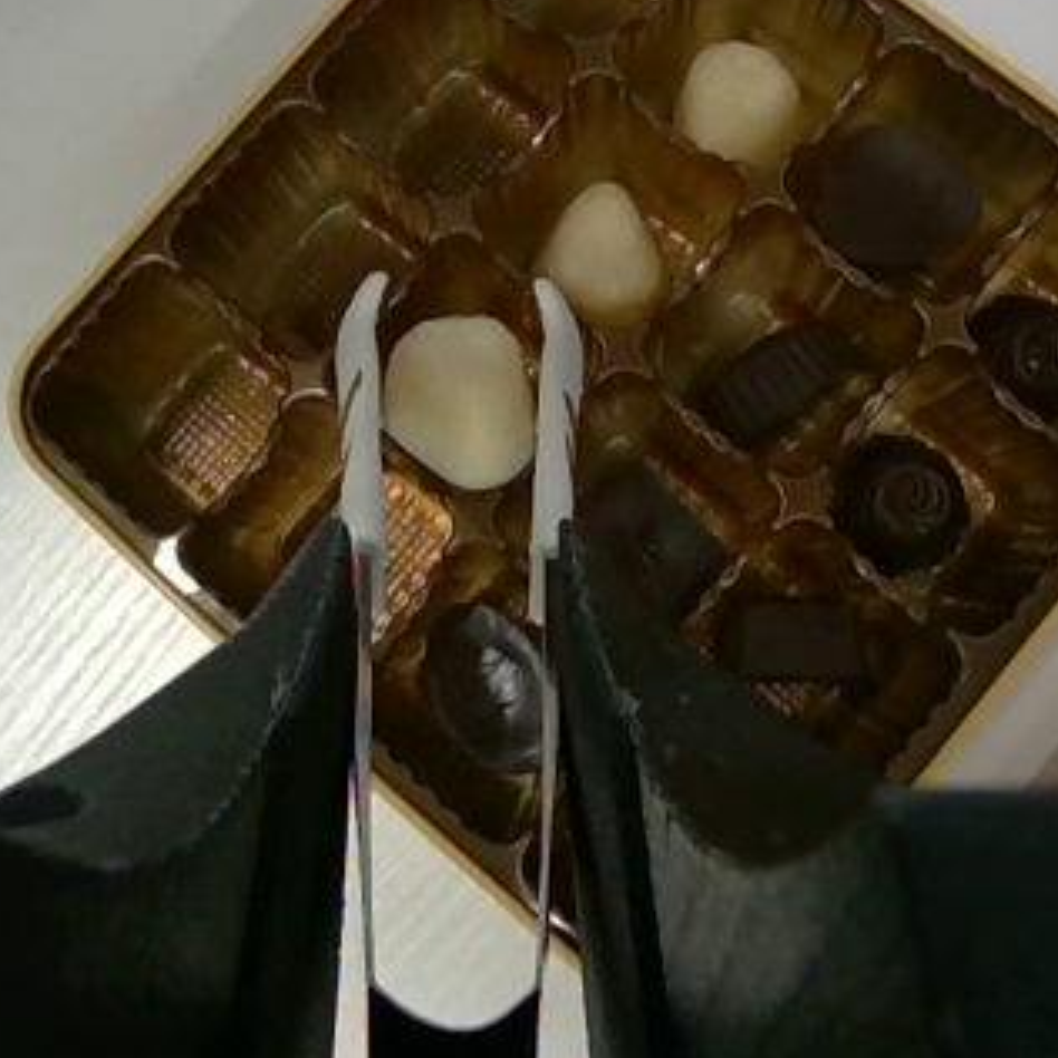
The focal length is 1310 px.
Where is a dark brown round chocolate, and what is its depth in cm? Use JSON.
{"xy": [895, 493], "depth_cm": 25.4}
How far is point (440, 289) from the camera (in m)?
0.276
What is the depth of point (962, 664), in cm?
23.1
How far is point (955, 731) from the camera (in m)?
0.228
